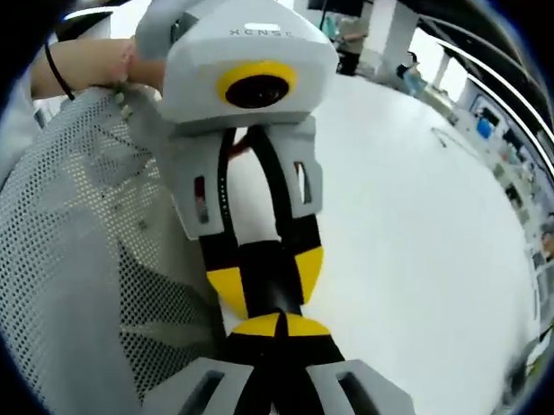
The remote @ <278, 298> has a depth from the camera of 12.1 cm.
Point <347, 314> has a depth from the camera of 13.8 cm.
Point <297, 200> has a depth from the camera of 11.3 cm.
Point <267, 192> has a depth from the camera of 20.6 cm.
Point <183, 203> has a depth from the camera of 9.6 cm.
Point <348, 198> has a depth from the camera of 21.4 cm.
